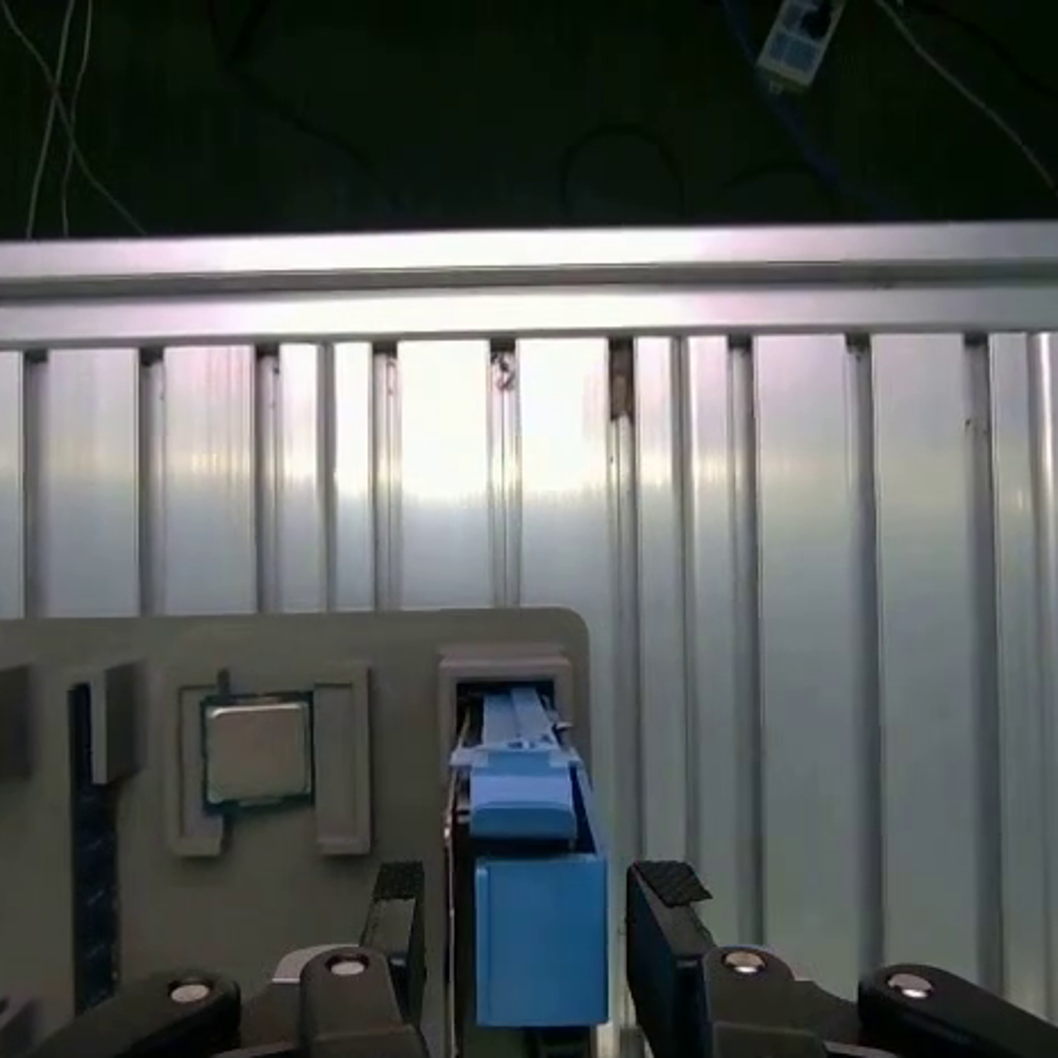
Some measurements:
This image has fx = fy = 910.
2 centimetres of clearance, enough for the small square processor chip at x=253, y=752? nope
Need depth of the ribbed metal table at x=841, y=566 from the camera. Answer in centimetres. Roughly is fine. Roughly 30 centimetres from the viewpoint.
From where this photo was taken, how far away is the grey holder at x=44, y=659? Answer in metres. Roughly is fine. Maybe 0.29 metres.
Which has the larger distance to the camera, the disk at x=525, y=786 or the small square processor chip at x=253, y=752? Looks like the small square processor chip.
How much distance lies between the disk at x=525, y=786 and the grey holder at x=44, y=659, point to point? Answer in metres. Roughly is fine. Just about 0.21 metres.
